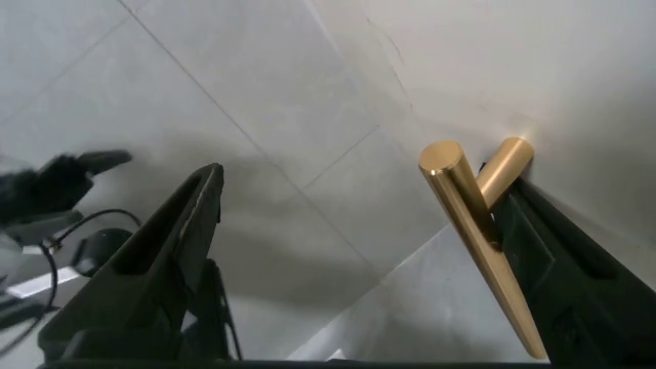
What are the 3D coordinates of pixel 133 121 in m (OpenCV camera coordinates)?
(-0.307, -0.100, 0.527)

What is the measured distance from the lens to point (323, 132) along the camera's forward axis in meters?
0.633

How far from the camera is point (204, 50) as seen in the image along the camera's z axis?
1.659 ft

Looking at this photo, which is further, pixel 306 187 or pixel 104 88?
pixel 306 187

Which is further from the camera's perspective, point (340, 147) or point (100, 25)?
point (340, 147)

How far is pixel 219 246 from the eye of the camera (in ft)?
2.269

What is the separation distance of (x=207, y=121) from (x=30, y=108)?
24.3 centimetres

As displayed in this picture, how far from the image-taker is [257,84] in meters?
0.556

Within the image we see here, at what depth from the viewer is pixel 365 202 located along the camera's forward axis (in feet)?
2.439

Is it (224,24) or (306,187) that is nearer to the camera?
(224,24)

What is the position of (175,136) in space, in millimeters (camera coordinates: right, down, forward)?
(-253, -79, 556)

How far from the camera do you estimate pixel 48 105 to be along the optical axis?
484mm

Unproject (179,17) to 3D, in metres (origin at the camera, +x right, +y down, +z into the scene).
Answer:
(-0.211, -0.239, 0.475)

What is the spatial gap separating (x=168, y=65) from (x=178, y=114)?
3.02 inches

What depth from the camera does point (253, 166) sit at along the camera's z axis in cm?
62.3

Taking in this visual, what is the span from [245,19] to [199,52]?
8.6cm

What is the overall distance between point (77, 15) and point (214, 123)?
0.226 metres

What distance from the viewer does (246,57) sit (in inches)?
20.79

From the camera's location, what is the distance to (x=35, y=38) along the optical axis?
44.6 centimetres

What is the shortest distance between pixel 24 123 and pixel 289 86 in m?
0.398

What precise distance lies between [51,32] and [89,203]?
268 mm
